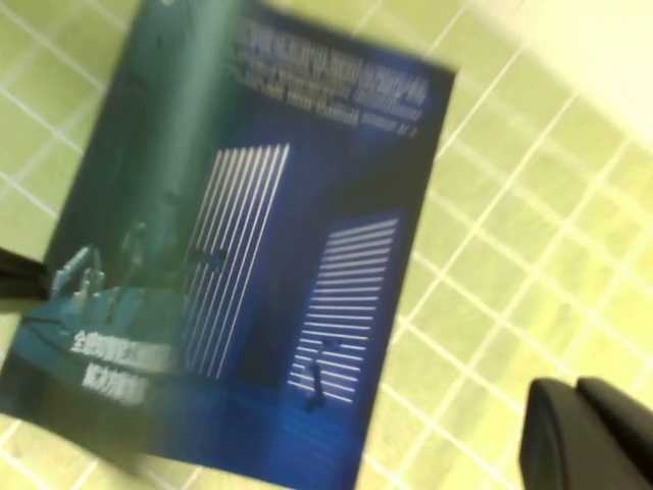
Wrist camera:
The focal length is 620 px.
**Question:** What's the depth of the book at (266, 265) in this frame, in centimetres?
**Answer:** 37.9 cm

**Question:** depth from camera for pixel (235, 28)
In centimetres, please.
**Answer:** 40.8 cm

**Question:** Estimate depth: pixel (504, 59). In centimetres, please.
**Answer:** 44.2 cm

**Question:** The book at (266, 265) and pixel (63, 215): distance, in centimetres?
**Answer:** 12.4 cm

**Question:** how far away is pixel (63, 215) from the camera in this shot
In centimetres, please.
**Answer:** 37.1 cm

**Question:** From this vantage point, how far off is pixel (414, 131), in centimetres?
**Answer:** 41.8 cm

